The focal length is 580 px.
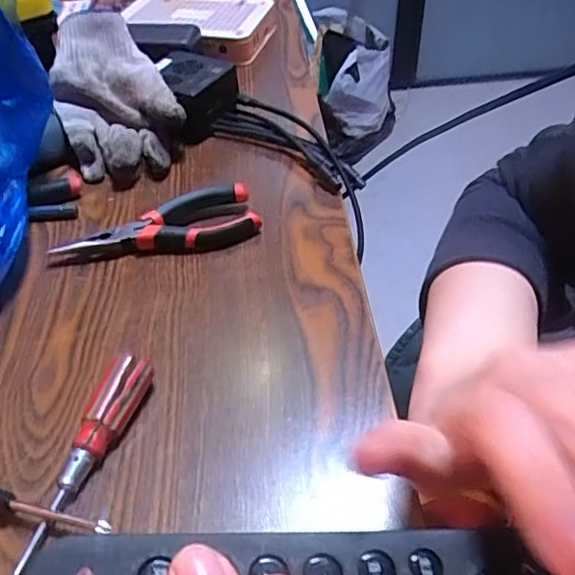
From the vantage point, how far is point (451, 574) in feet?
0.435

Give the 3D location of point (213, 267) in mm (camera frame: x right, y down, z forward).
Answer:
(-57, -15, 439)

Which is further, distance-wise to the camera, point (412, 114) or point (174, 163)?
point (412, 114)

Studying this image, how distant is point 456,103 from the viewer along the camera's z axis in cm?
184.7

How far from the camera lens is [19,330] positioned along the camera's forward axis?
1.288 ft

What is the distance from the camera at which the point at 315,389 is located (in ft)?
1.165

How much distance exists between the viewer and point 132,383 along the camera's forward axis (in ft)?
1.108

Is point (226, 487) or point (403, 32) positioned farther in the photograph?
point (403, 32)

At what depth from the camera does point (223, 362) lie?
372mm

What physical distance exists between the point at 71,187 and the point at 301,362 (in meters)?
0.270

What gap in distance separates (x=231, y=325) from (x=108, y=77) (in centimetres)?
29.1

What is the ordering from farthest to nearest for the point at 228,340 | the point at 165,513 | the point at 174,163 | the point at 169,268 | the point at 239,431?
the point at 174,163, the point at 169,268, the point at 228,340, the point at 239,431, the point at 165,513

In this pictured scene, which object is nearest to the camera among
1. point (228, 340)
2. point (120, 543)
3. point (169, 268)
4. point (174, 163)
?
point (120, 543)

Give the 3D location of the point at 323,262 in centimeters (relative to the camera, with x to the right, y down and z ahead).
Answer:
(2.7, -1.9, 43.6)

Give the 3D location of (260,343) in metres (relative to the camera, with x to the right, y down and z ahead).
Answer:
(-0.018, 0.037, 0.382)

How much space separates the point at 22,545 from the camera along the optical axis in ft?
0.947

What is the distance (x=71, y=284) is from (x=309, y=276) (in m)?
0.177

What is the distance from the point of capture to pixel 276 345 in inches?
15.00

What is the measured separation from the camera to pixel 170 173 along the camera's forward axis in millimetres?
515

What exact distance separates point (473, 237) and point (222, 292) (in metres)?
0.180

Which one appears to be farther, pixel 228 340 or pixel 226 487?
pixel 228 340

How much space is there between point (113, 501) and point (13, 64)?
35.6 centimetres

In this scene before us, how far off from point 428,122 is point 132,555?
6.062 feet
